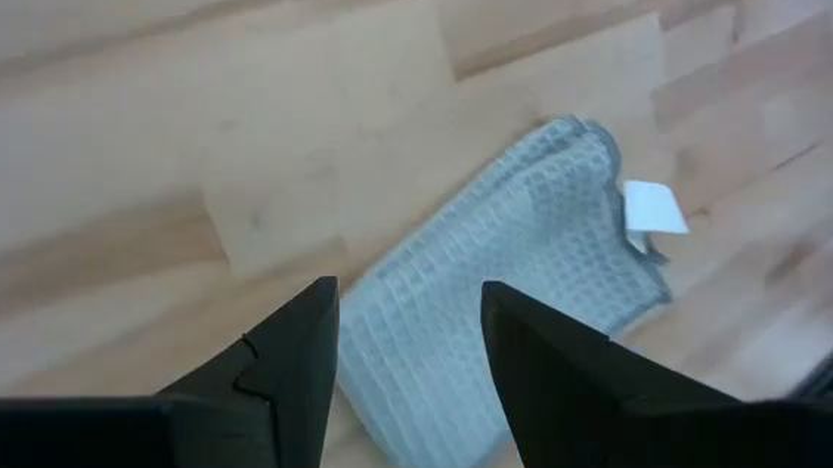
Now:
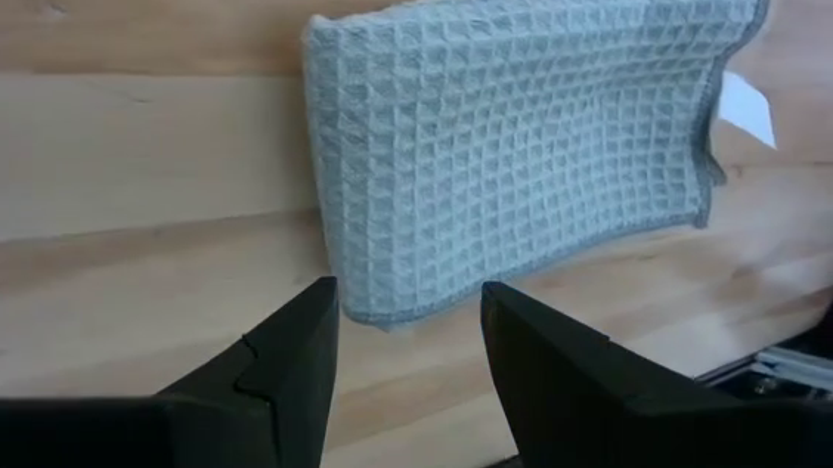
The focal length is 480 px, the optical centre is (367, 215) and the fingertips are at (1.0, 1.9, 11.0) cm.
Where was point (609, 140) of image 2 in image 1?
[559, 273]
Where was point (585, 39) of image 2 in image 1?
[494, 241]
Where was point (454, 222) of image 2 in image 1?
[461, 400]
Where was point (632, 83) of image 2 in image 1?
[553, 230]
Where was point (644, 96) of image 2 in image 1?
[568, 232]
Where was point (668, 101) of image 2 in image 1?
[587, 227]
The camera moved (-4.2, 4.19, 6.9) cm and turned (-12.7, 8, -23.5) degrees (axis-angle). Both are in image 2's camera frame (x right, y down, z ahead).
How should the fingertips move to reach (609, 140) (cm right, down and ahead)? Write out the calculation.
Match in image 1: (559, 273)
Lens distortion: small
With the camera's turn undone = (559, 273) rotated by (12.7, -8, 23.5) degrees = (468, 223)
Parallax in x = 468 − 609 = -141 px
Pixels from centre = 468 − 367 = 101 px
Depth = (focal length × move right − pixels from centre × move ahead) / parallax = (480 × (-4.2) − 101 × 6.9) / (-141) = (-2016 − 696.9) / (-141) = -2712.9 / (-141) = 19.2 cm
Right of the camera = (x − centre x) × depth / focal length = (609 − 367) × 19.2 / 480 = 9.7 cm
Down from the camera = (y − centre y) × depth / focal length = (140 − 215) × 19.2 / 480 = -3.0 cm
From the fingertips = (right, down, depth) − fingertips = (9.7, -3.0, 19.2) − (1.0, 1.9, 11.0) = (8.7, -4.9, 8.2) cm
Between the fingers? no
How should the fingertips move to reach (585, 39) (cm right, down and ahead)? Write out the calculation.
Match in image 1: (494, 241)
Lens distortion: small
With the camera's turn undone = (494, 241) rotated by (12.7, -8, 23.5) degrees = (427, 172)
Parallax in x = 427 − 585 = -158 px
Pixels from centre = 427 − 367 = 60 px
Depth = (focal length × move right − pixels from centre × move ahead) / parallax = (480 × (-4.2) − 60 × 6.9) / (-158) = (-2016 − 414) / (-158) = -2430 / (-158) = 15.4 cm
Right of the camera = (x − centre x) × depth / focal length = (585 − 367) × 15.4 / 480 = 7.0 cm
Down from the camera = (y − centre y) × depth / focal length = (39 − 215) × 15.4 / 480 = -5.6 cm
From the fingertips = (right, down, depth) − fingertips = (7.0, -5.6, 15.4) − (1.0, 1.9, 11.0) = (6.0, -7.5, 4.4) cm
Between the fingers? no
